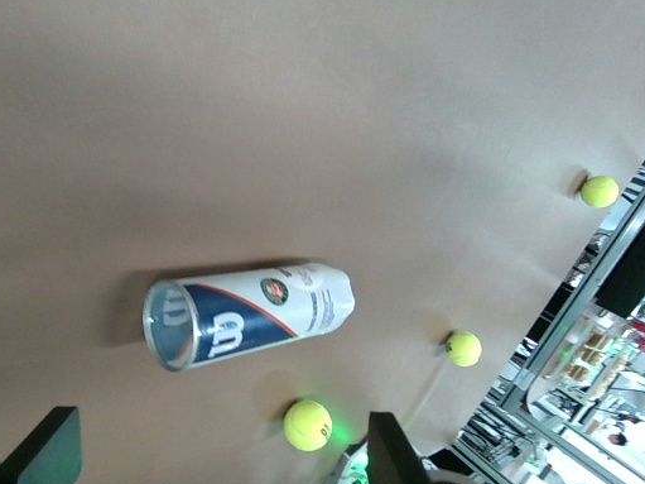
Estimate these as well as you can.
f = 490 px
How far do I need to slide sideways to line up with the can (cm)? right by 0.6 cm
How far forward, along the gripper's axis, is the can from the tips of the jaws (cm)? 23.3 cm
